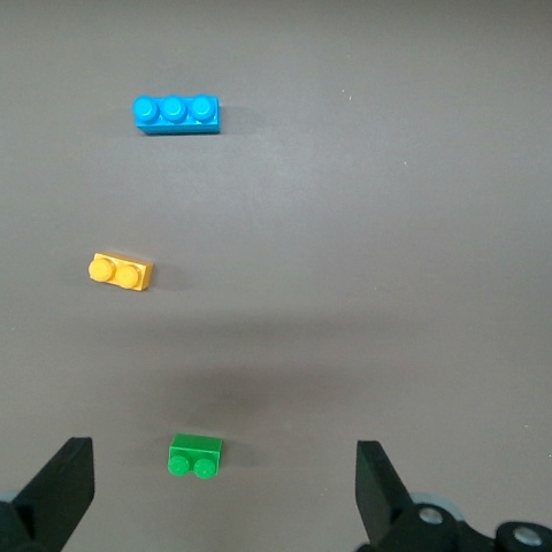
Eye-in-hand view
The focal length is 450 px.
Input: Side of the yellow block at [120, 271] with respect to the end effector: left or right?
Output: Left
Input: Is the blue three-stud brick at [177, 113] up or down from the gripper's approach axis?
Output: Up
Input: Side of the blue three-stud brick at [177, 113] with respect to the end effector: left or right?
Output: Left
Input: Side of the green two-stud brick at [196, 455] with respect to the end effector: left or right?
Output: Left
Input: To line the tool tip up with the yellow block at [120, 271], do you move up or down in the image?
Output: Up
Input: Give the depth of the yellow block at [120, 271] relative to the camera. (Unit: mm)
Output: 514 mm
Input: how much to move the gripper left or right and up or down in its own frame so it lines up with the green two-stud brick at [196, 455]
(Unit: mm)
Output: Left by 63 mm, then down by 186 mm
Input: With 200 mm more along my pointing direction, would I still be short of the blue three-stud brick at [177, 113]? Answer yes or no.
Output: Yes
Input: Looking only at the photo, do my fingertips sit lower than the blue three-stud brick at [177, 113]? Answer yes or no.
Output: Yes
